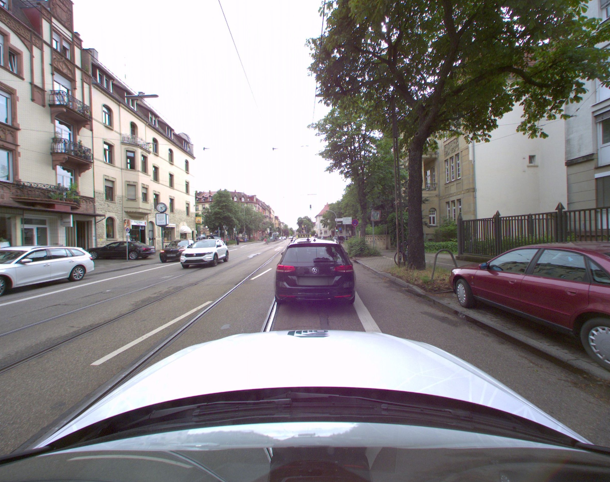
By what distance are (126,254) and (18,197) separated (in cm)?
664

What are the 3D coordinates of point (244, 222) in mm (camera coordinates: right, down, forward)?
(-17035, -5257, 69263)

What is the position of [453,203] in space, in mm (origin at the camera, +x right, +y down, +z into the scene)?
(13898, -3418, 23074)

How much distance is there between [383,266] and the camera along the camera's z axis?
12.2m

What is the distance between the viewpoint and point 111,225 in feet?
77.9

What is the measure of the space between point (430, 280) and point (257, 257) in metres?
13.6

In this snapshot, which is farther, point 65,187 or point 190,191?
point 190,191

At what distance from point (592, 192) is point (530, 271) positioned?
13.4m

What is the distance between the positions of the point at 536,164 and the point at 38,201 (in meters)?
37.3

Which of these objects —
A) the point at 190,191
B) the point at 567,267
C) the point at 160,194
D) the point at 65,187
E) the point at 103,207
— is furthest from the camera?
the point at 190,191

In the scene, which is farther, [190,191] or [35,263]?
[190,191]

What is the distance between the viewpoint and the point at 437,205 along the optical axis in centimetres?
2493

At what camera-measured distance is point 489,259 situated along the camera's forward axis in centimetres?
476

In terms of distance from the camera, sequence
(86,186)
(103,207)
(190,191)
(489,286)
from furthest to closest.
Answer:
1. (190,191)
2. (103,207)
3. (86,186)
4. (489,286)

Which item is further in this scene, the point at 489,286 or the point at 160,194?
the point at 160,194

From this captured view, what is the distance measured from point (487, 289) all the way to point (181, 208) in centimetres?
3998

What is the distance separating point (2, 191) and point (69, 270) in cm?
1078

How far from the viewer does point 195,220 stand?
42163 mm

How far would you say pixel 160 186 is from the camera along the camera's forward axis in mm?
31870

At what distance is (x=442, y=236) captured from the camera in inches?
862

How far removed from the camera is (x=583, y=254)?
324 centimetres

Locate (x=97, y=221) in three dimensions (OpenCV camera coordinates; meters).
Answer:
(-18.16, -1.70, 21.70)

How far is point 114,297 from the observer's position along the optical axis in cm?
667
